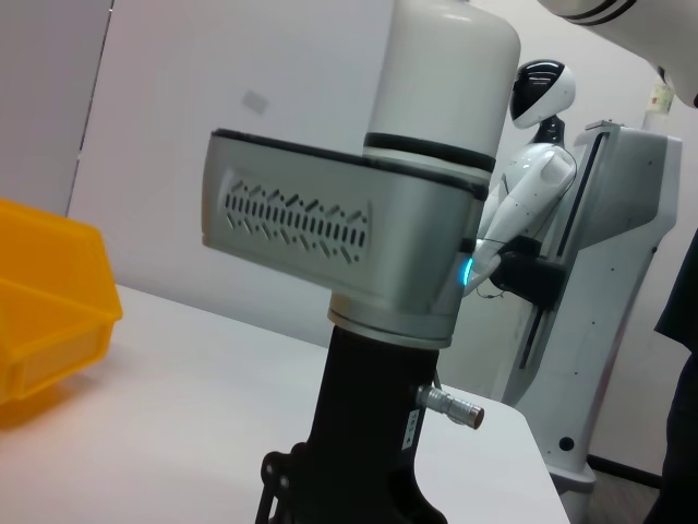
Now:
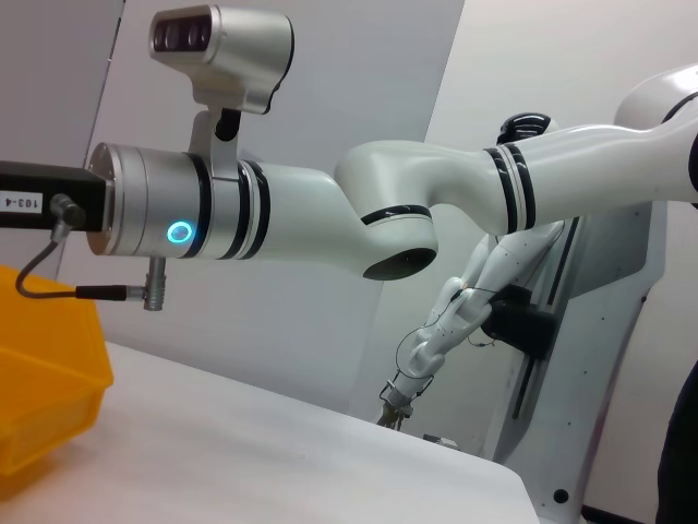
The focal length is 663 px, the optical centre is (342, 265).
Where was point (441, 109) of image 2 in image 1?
hidden
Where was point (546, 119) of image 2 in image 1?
[560, 66]
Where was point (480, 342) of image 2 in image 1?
[488, 294]
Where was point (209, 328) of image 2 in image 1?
[218, 271]
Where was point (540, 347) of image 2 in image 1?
[548, 298]
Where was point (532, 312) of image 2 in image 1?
[542, 263]
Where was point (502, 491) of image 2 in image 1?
[505, 428]
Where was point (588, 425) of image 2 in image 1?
[595, 374]
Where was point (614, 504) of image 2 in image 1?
[619, 453]
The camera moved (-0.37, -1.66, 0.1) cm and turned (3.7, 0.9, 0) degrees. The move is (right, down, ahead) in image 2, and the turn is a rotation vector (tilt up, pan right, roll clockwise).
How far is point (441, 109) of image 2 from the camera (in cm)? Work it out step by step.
Same point in image 1: hidden, so can't triangulate
Estimated depth ≈ 256.6 cm
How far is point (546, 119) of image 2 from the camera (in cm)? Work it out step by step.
Same point in image 1: (560, 66)
Lens distortion: small
Corrected for the turn = (560, 66) rotated by (-3.7, -0.9, 0) degrees = (545, 113)
Parallax in y = 113 - 119 = -6 px, too small to triangulate
Estimated depth ≈ 202.3 cm
